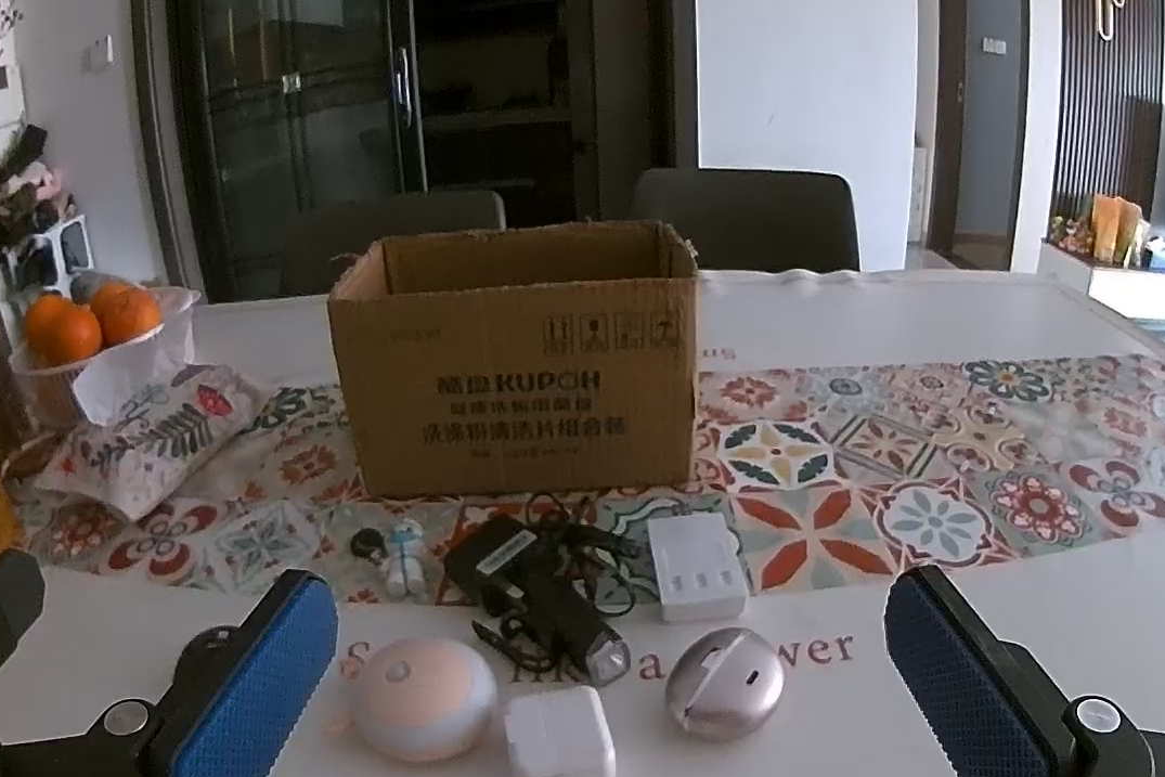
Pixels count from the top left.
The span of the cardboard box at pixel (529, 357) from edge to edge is 0.228 m.
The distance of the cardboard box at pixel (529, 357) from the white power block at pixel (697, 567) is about 0.161 m.
